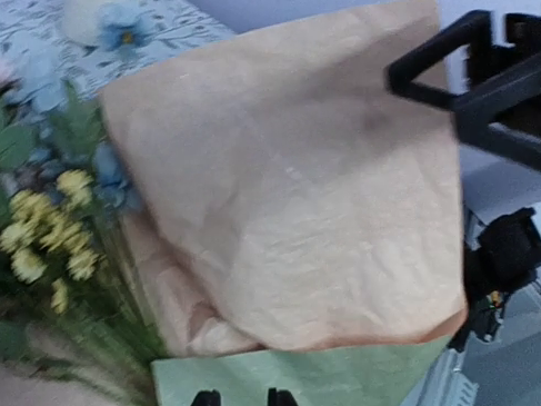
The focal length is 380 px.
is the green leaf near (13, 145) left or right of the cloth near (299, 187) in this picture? left
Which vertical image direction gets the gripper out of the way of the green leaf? down
